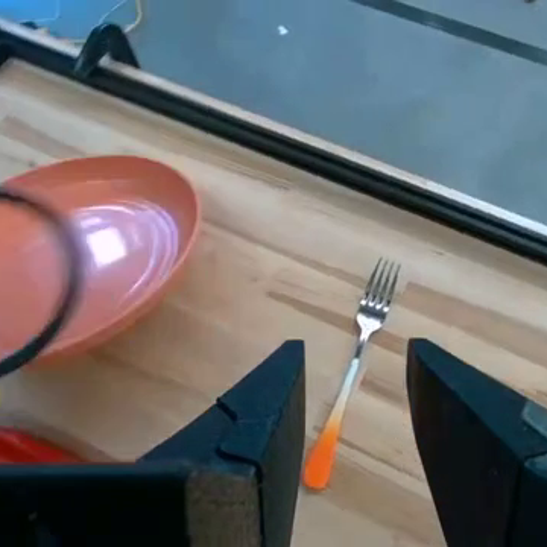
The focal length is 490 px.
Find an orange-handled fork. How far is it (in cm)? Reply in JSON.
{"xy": [354, 357], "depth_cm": 43.9}
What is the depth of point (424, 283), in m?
0.470
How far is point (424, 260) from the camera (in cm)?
47.9
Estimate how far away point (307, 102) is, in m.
1.688
